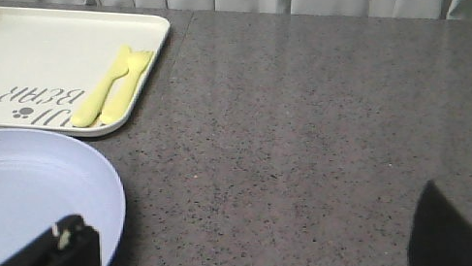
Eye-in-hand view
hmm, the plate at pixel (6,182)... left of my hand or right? Left.
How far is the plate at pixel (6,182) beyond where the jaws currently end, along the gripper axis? 24.7 centimetres.
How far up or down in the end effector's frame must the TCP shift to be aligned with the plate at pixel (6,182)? Down: 11.9 centimetres.
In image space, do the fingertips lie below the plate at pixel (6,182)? Yes.
